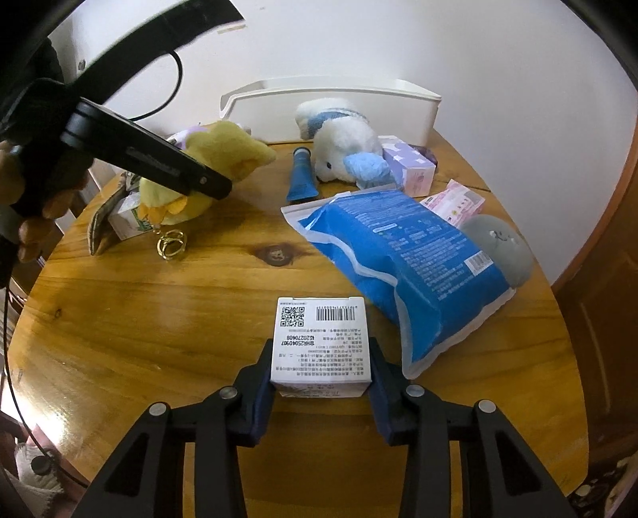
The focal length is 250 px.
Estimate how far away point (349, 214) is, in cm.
13.1
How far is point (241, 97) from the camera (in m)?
0.247
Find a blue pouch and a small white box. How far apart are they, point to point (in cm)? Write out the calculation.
Blue pouch: pixel (403, 259), depth: about 11.1 cm
Small white box: pixel (321, 342), depth: about 9.8 cm
Gap across the image: about 5.1 cm
Depth gap = 11.1 - 9.8 = 1.3 cm
Total distance = sqrt(gap across the image^2 + depth gap^2) = sqrt(5.1^2 + 1.3^2) = 5.3 cm
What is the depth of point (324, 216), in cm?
14.0
